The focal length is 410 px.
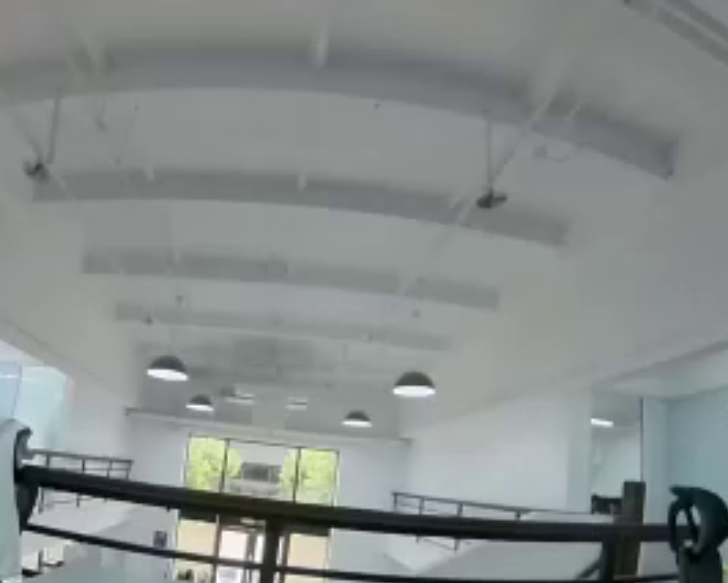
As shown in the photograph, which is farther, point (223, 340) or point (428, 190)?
point (223, 340)

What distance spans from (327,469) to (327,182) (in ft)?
15.643

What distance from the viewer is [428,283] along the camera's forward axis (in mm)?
5527

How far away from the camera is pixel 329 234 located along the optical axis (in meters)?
4.617

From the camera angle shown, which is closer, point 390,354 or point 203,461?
point 203,461

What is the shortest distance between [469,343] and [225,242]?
3.745m

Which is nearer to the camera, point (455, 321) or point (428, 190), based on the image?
point (428, 190)

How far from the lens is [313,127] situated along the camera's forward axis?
3.382m

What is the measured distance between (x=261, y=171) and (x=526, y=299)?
11.530 ft

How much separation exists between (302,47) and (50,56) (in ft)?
5.462

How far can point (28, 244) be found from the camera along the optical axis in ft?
11.047

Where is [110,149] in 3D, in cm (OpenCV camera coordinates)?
(-197.7, -129.2, 304.0)

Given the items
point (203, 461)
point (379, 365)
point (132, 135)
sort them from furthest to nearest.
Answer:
point (379, 365) > point (203, 461) > point (132, 135)

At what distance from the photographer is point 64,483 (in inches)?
39.75

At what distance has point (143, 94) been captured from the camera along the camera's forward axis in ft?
9.143

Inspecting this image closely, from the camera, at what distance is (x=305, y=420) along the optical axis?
6.712 metres

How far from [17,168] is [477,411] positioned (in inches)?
238.11

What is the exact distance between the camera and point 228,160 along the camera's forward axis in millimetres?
3595

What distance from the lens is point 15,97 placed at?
2.303 metres

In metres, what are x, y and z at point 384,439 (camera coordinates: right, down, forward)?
(0.438, 2.519, 7.058)

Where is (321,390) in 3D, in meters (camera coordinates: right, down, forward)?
(-0.685, 1.664, 7.001)

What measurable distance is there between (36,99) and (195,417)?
5171 mm

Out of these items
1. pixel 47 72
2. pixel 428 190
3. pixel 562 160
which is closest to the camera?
pixel 47 72
